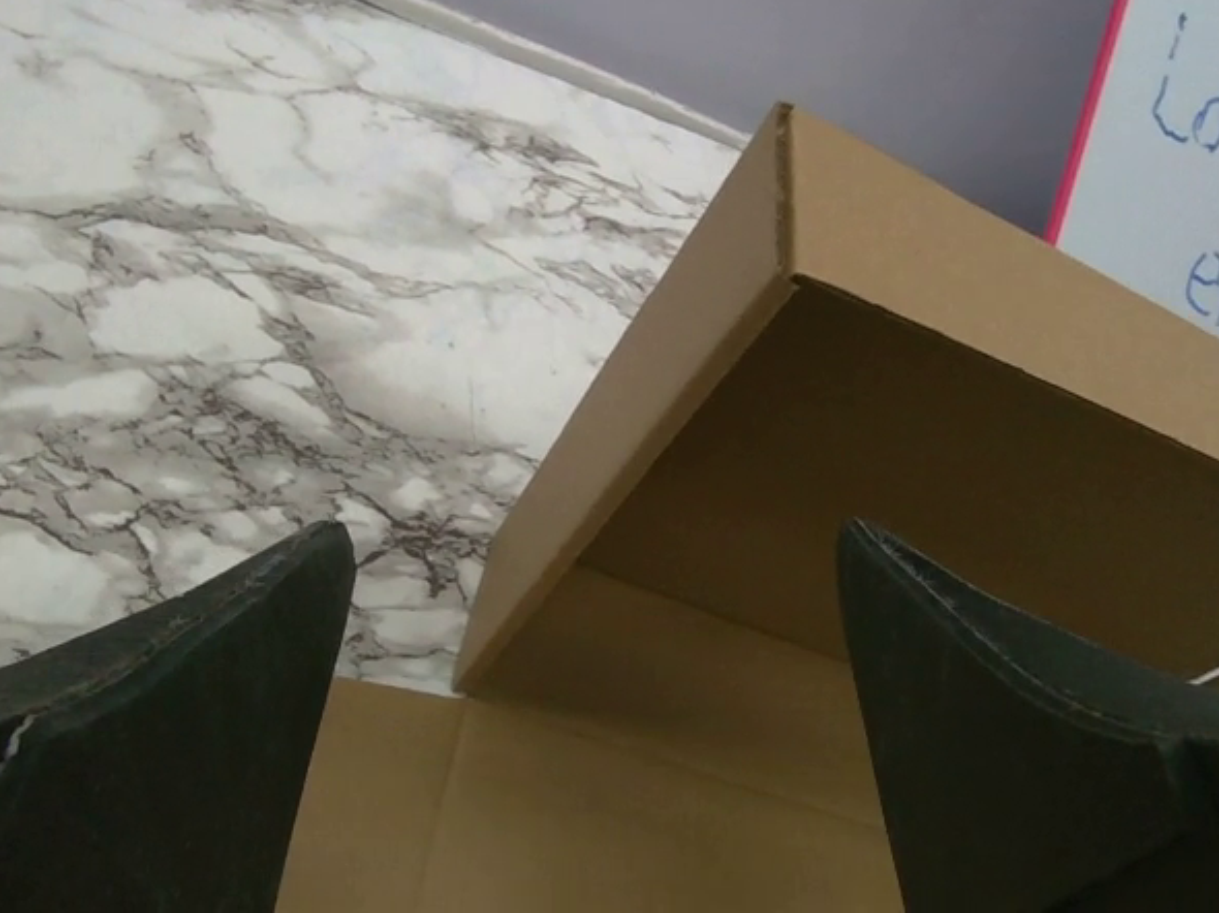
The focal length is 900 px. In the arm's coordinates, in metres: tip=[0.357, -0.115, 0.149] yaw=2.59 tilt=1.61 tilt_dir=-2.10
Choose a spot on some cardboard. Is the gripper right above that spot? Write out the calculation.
Cardboard: pixel (1116, 412)
Where the gripper would land: (372, 809)
Error right in the picture ≈ 0.084 m
Error up in the picture ≈ 0.025 m
Picture right, in the arm's axes = (cos(yaw), sin(yaw)) = (cos(2.59), sin(2.59)) = (-0.852, 0.524)
Picture up, in the arm's axes = (-sin(yaw), cos(yaw)) = (-0.524, -0.852)
Move = error right × picture right + error up × picture up = 0.084 × (-0.852, 0.524) + 0.025 × (-0.524, -0.852) = (-0.085, 0.023) m
Goal = tip + move = (0.357, -0.115) + (-0.085, 0.023) = (0.272, -0.092) m
Distance to move = √((-0.085)² + 0.023²) = 0.088 m
Lined up (within 0.02 m)? 0.088 ≥ 0.02, so no
